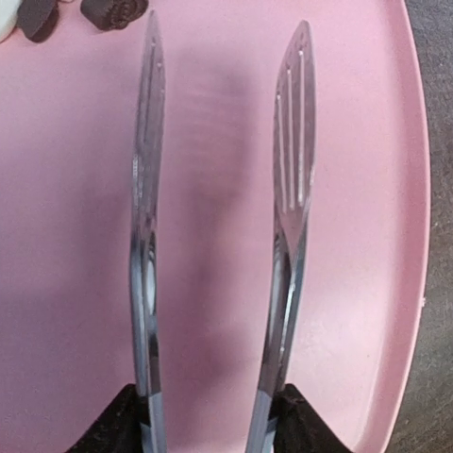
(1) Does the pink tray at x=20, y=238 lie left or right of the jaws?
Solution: Left, no doubt.
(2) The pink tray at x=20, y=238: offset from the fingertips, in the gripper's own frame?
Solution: Shift 0.075 m to the left, 0.040 m up and 0.037 m forward.
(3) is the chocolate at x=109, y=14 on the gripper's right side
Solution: no
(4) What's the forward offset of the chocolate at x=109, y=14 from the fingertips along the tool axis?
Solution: 0.066 m from the fingertips.
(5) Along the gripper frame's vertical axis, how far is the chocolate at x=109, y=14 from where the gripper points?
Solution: The up/down move of the end effector in its own frame that lines it up with the chocolate at x=109, y=14 is 0.125 m up.
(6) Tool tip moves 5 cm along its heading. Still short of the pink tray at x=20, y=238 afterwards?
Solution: no
